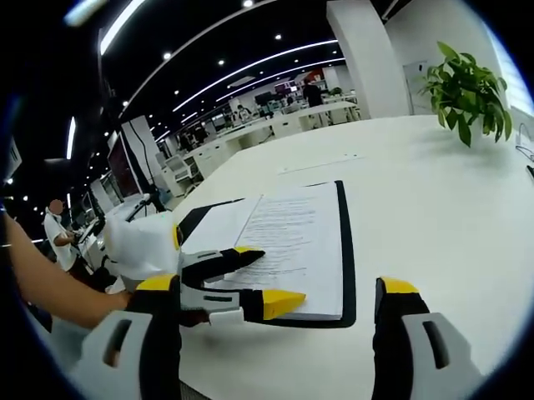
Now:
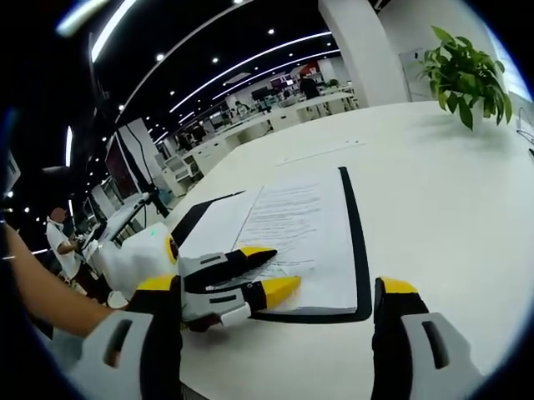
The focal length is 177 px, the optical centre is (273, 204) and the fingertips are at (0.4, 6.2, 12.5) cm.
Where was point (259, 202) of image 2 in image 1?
[258, 211]
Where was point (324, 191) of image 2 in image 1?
[319, 203]
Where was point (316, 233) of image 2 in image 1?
[310, 245]
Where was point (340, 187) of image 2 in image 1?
[335, 201]
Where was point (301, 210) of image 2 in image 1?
[297, 221]
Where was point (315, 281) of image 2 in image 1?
[306, 289]
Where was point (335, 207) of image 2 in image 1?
[328, 220]
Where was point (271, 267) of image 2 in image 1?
[267, 276]
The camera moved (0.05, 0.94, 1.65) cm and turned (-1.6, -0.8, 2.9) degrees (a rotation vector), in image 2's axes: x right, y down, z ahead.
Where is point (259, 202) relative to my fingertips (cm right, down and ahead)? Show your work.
Same point in image 1: (258, 211)
Lens distortion: small
Without the rotation = (258, 211) rotated by (1.6, 0.8, -2.9) degrees = (261, 207)
Parallax in y = 207 − 202 = 5 px, too small to triangulate
Estimated depth ≈ 36.9 cm
Right of the camera = (x − centre x) × depth / focal length = (259 − 273) × 36.9 / 177 = -2.9 cm
Down from the camera = (y − centre y) × depth / focal length = (202 − 204) × 36.9 / 177 = -0.4 cm
From the fingertips = (right, down, depth) − fingertips = (-2.9, -0.4, 36.9) − (0.4, 6.2, 12.5) = (-3.3, -6.6, 24.4) cm
Would closing now pinch that exact spot? no
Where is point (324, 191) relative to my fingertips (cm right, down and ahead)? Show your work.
Same point in image 1: (319, 203)
Lens distortion: small
Without the rotation = (319, 203) rotated by (1.6, 0.8, -2.9) degrees = (321, 196)
Parallax in y = 196 − 191 = 5 px, too small to triangulate
Estimated depth ≈ 31.0 cm
Right of the camera ≈ 9.1 cm
Down from the camera ≈ -2.4 cm
From the fingertips = (right, down, depth) − fingertips = (9.1, -2.4, 31.0) − (0.4, 6.2, 12.5) = (8.7, -8.6, 18.5) cm
Would closing now pinch that exact spot? no
